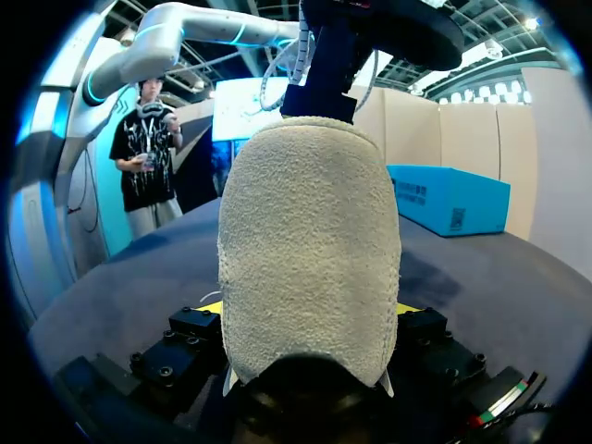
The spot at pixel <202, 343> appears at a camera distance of 6.0 centimeters.
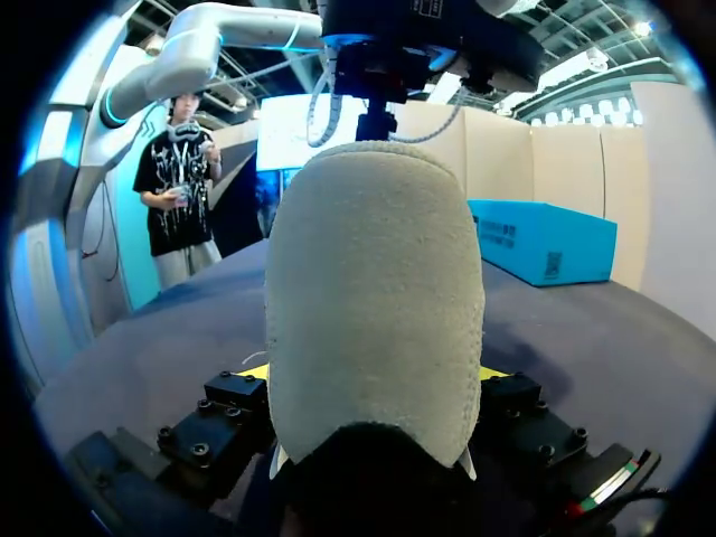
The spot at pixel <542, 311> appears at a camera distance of 24.7 centimeters.
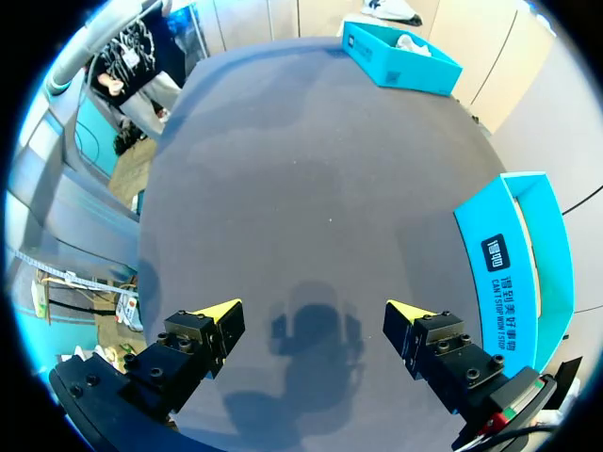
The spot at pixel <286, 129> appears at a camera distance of 37.4 centimeters.
